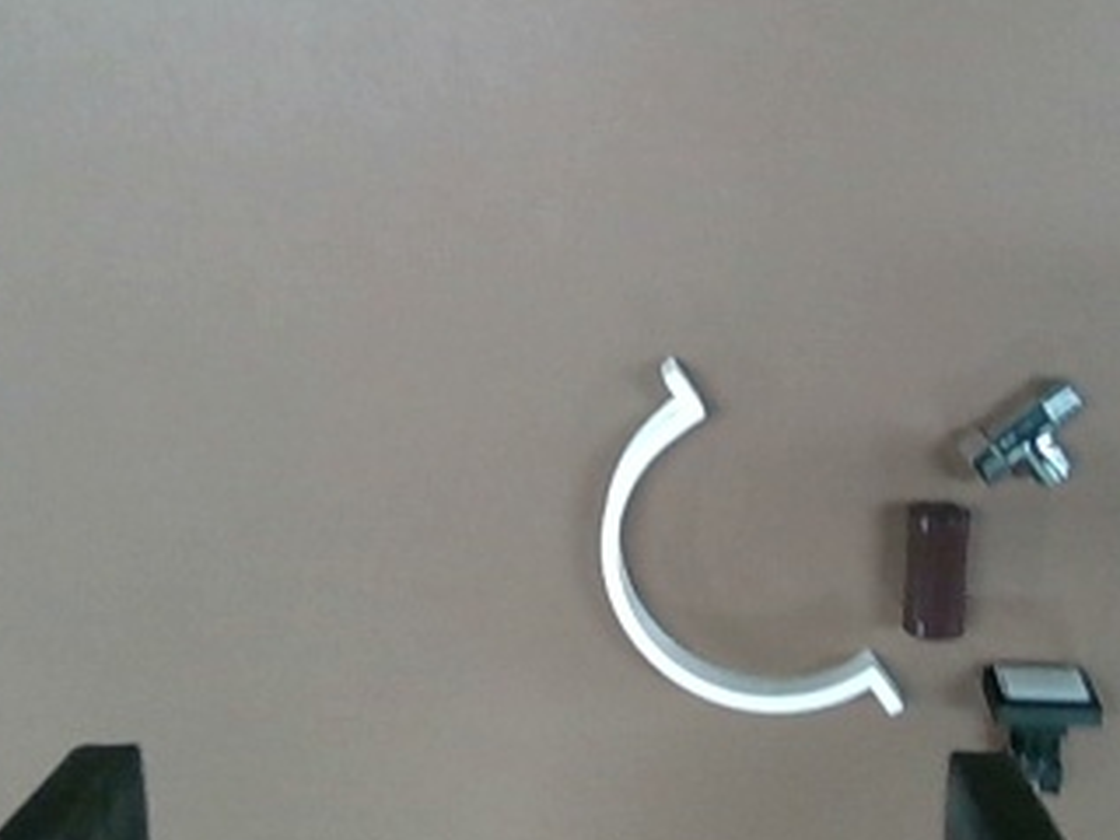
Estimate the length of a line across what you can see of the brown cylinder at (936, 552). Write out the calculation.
Physical size ≈ 6.5 cm
Endpoints: (932, 639), (939, 502)
Apparent size = √((939 − 932)² + (639 − 502)²) = 137 px
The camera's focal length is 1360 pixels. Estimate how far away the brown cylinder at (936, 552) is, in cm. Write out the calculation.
Distance from the camera = focal length × physical size / apparent size = 1360 × 6.5 / 137 = 64.5 cm
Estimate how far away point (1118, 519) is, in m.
0.65
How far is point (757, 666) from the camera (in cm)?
67.1
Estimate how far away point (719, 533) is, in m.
0.66
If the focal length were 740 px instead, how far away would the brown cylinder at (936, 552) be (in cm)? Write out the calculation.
Distance from the camera = focal length × physical size / apparent size = 740 × 6.5 / 137 = 35.1 cm
